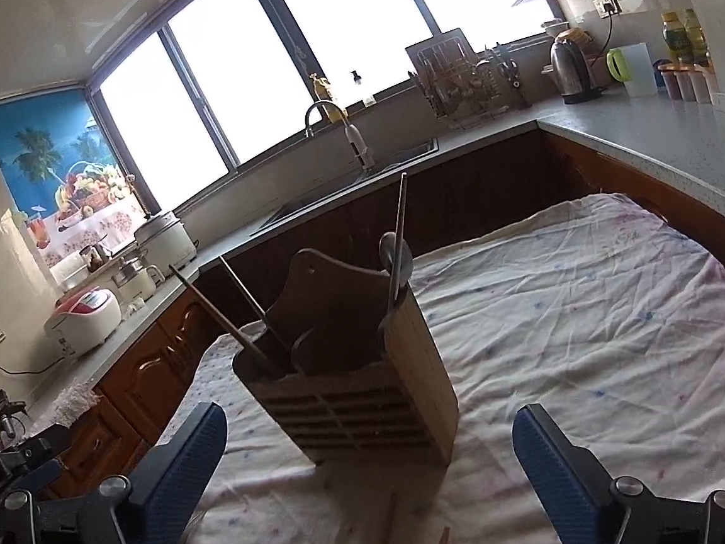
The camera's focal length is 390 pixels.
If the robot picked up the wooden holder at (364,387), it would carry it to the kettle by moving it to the right in the frame.
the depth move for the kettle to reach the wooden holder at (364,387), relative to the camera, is closer
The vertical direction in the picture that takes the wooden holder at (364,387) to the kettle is up.
